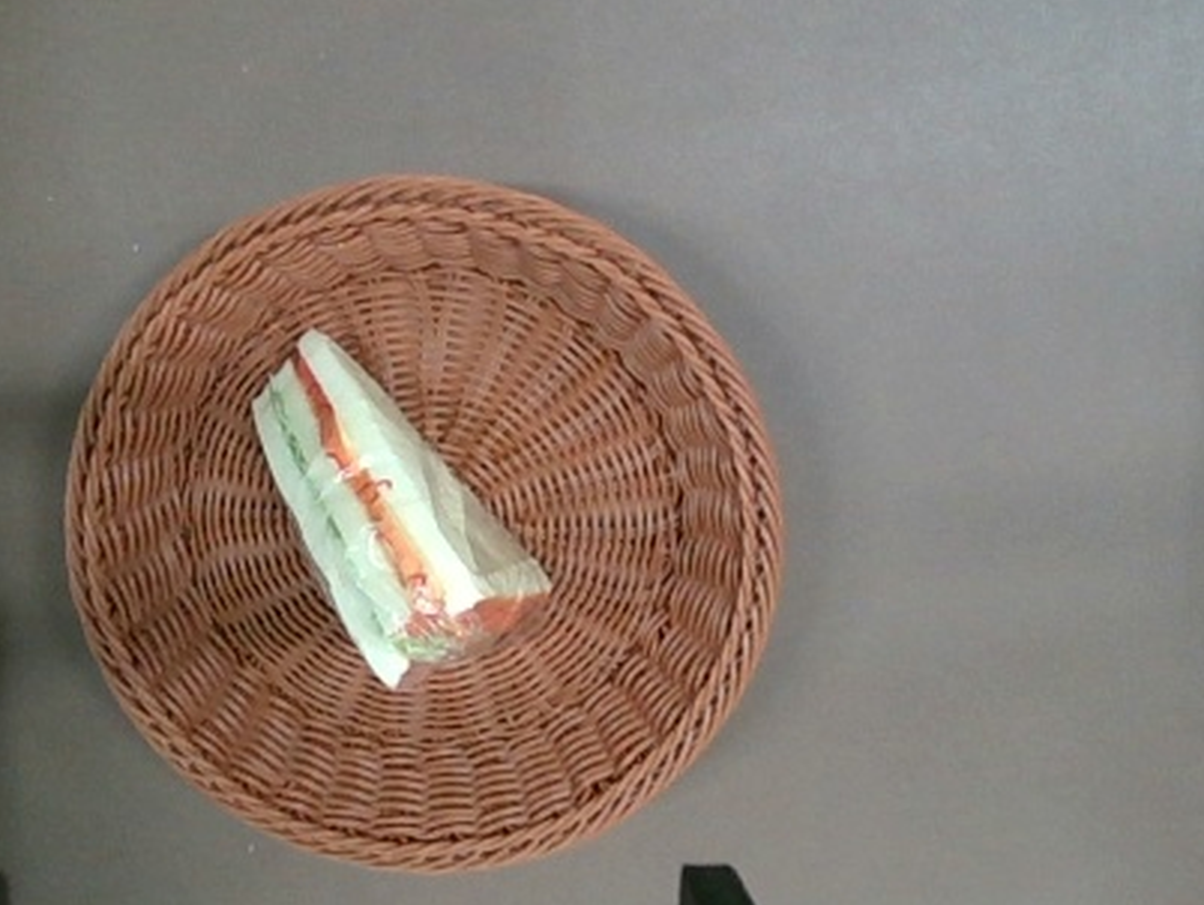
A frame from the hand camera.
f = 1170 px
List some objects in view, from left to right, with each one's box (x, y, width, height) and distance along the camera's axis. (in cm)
brown wicker basket: [66, 177, 716, 695], 49.9 cm
wrapped sandwich: [252, 333, 299, 353], 41.3 cm

